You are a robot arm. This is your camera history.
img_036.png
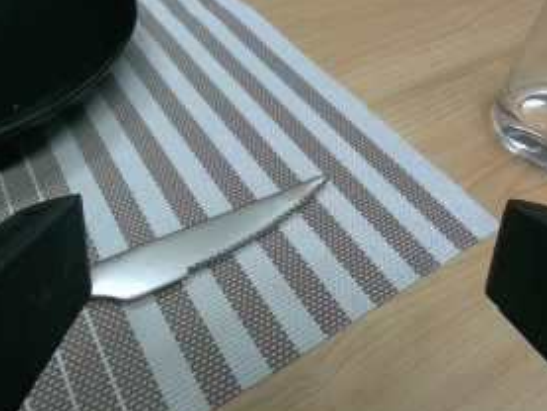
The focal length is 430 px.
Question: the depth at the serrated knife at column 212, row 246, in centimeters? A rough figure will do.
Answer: Estimated at 17 cm.

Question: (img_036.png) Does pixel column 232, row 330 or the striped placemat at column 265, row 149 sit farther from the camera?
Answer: Probably the striped placemat at column 265, row 149.

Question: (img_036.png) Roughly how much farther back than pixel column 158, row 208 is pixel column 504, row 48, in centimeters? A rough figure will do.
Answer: That's about 10 cm.

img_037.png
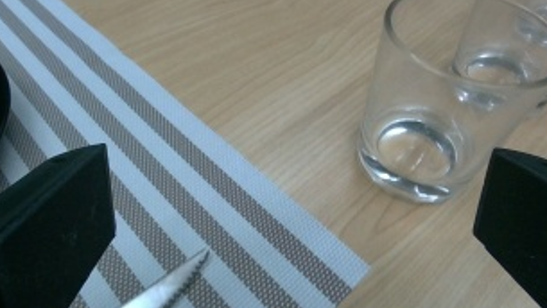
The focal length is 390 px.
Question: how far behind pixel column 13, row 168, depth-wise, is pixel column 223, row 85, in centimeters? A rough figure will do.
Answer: 5 cm.

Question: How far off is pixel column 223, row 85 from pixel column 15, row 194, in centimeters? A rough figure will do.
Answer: Somewhere around 20 cm.

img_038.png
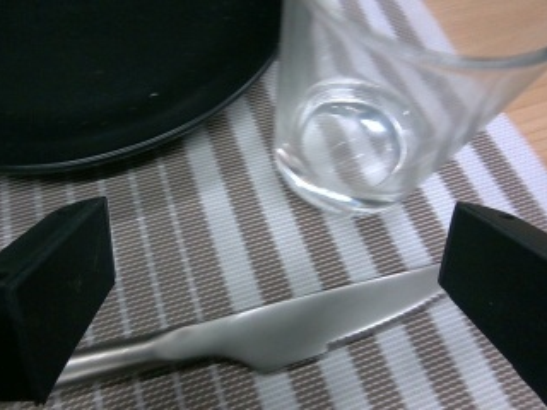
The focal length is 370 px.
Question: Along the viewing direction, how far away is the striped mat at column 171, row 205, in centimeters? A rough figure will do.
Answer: It's 15 cm away.

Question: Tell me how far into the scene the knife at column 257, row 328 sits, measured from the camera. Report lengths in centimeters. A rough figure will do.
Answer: Somewhere near 13 cm.

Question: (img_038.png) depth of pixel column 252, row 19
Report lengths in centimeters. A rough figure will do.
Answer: 18 cm.

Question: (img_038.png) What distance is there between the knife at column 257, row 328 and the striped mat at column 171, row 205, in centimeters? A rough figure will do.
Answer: About 6 cm, straight-line.

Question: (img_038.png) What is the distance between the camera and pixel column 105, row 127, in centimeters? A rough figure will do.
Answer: Roughly 14 cm from the viewpoint.

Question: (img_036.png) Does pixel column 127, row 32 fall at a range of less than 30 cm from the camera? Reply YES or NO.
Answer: YES

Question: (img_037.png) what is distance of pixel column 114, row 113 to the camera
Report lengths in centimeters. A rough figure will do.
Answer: Looks like 24 cm.

